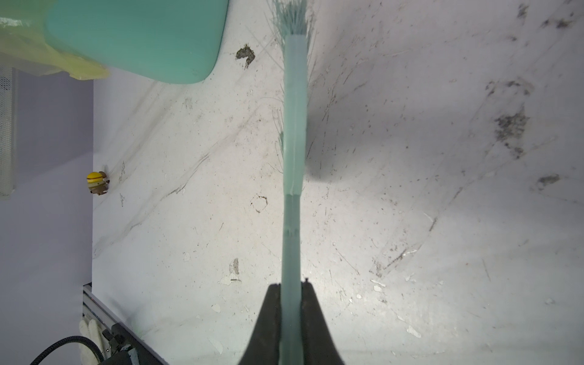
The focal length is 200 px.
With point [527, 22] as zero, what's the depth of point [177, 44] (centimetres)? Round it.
10 cm.
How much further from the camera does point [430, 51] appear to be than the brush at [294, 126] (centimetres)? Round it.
7 cm.
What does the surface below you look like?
A whitish, marble-patterned surface with dark smudges and debris
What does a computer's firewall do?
Filters network traffic to block unwanted connections
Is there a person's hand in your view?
No, there isn't.
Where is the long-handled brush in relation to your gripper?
The brush's handle is between my gripper's dark fingers.
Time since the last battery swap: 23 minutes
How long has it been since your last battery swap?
It has been 23 minutes since my last battery swap.
